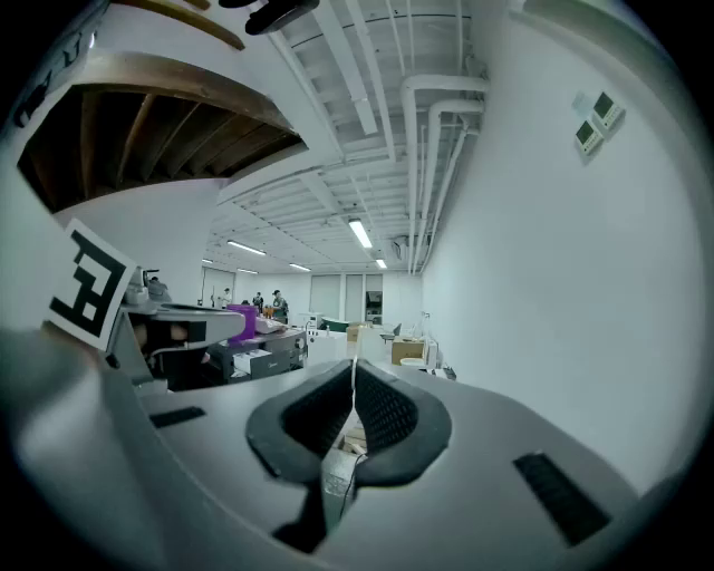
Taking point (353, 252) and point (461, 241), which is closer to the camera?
point (461, 241)

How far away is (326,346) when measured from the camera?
3.453 m

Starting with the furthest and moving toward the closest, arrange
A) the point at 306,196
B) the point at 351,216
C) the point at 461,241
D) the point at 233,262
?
the point at 233,262 > the point at 351,216 > the point at 306,196 > the point at 461,241

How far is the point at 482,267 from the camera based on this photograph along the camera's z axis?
1.139m

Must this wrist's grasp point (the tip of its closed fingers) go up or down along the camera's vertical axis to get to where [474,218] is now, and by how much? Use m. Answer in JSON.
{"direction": "up", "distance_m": 0.583}

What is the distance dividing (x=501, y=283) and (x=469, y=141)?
119.5 cm

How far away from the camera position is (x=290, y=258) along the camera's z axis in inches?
191.96

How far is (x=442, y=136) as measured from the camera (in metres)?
1.188

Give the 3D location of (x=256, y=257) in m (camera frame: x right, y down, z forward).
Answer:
(-2.927, -0.655, 4.457)

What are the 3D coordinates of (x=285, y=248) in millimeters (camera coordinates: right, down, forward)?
(-2011, -885, 4481)

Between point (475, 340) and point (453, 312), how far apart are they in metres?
0.730

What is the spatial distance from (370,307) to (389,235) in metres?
2.333

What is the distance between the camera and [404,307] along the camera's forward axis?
15.487ft

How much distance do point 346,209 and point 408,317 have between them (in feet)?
11.337

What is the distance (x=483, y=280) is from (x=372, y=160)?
137.9 cm

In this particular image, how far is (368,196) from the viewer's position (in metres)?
2.340

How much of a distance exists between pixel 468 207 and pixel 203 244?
2.942m

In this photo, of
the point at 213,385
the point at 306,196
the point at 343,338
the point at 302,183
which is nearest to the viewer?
the point at 213,385

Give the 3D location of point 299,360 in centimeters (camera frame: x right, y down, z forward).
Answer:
(-36.3, 51.9, 98.1)

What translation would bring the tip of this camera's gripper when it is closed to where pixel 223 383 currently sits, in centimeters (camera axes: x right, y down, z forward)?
(-56.0, 39.0, 43.3)

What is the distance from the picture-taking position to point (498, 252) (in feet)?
2.913

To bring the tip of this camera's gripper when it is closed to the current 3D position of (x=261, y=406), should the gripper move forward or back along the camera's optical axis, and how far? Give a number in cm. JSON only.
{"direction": "back", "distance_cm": 5.6}

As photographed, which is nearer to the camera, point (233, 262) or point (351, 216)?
point (351, 216)

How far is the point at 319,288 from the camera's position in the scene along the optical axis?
558.0cm

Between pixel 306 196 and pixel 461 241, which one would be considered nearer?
pixel 461 241

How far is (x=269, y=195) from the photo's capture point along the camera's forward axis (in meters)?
2.270

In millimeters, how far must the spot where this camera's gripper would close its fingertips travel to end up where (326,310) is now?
5481
